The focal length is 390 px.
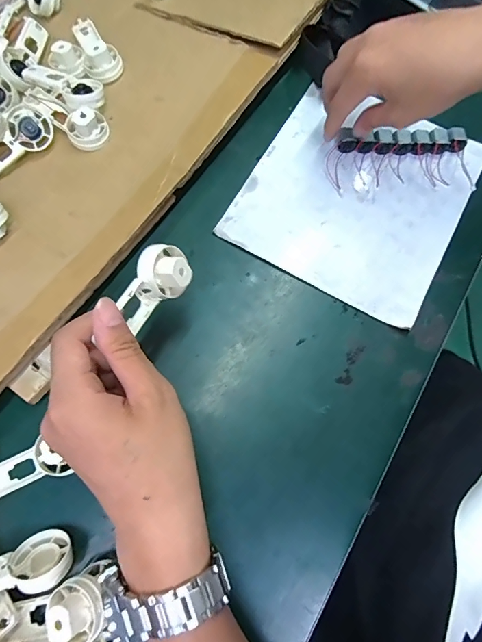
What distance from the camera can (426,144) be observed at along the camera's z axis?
16.48 inches

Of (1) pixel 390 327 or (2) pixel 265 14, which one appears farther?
(2) pixel 265 14

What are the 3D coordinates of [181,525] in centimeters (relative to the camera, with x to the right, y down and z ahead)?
(-3.3, 11.2, 21.6)

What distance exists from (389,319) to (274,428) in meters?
0.146

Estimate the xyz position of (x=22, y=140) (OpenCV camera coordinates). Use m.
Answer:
(-0.211, -0.174, 0.380)

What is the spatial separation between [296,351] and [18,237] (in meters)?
0.271

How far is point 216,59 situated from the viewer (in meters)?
0.425

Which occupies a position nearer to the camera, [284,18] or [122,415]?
[122,415]

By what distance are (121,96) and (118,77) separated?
0.084 feet

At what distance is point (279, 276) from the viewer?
380mm

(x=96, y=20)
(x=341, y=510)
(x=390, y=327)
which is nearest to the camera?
(x=341, y=510)

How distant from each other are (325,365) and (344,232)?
0.460 ft

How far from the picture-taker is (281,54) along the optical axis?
1.380 ft

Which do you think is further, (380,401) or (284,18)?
(284,18)

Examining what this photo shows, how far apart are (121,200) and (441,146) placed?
0.339 m

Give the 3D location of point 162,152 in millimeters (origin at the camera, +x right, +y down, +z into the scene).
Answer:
(-77, -167, 390)

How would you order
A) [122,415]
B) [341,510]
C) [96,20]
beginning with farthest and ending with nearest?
[96,20]
[341,510]
[122,415]

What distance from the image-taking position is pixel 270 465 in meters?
0.332

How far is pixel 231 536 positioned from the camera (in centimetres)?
31.4

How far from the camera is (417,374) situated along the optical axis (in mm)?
359

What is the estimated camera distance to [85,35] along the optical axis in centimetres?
44.9

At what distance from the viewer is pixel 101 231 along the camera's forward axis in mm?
360

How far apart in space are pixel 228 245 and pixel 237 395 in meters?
0.145
